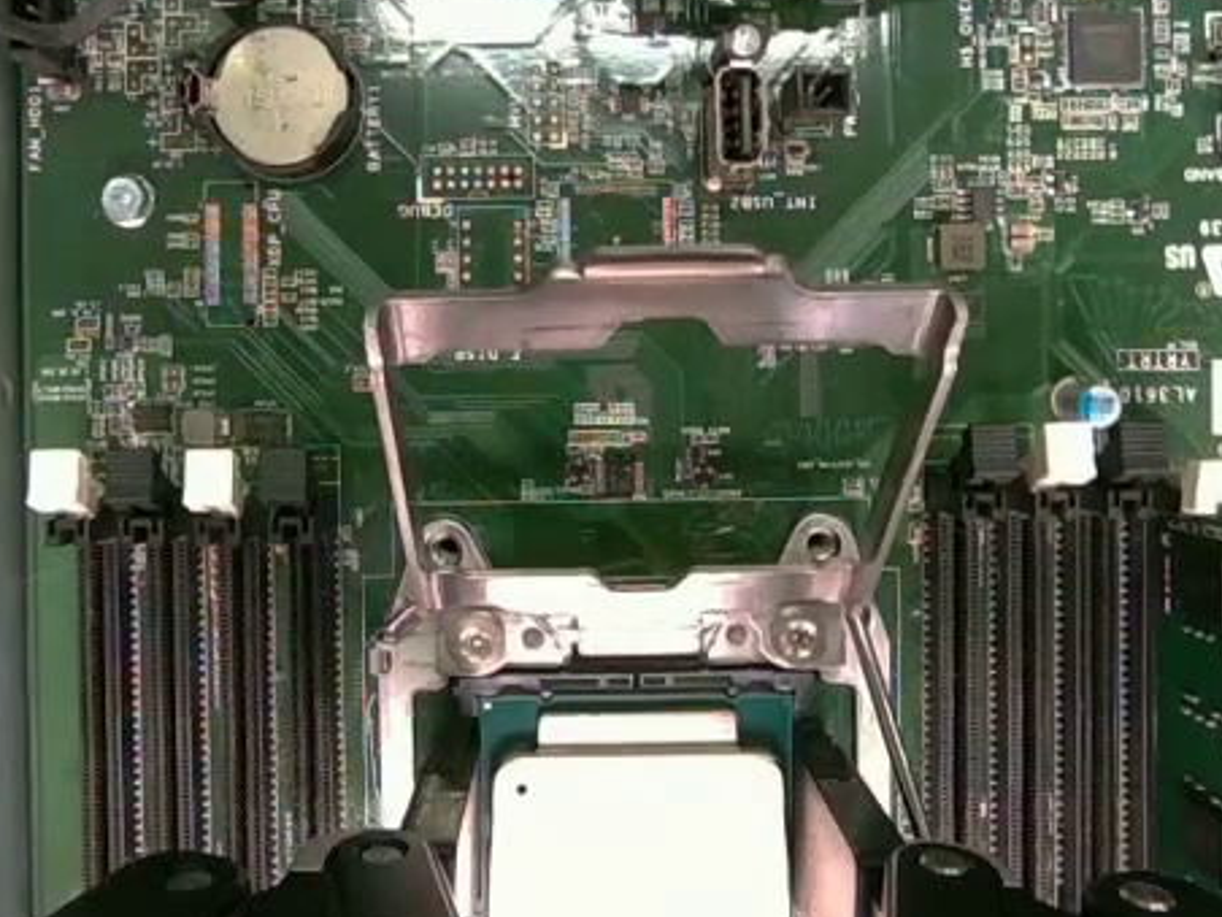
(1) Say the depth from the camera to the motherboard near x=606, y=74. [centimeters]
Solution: From the viewpoint of this photo, the motherboard near x=606, y=74 is 15.9 centimetres away.
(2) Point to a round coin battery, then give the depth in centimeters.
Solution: x=285, y=93, 15.3 centimetres
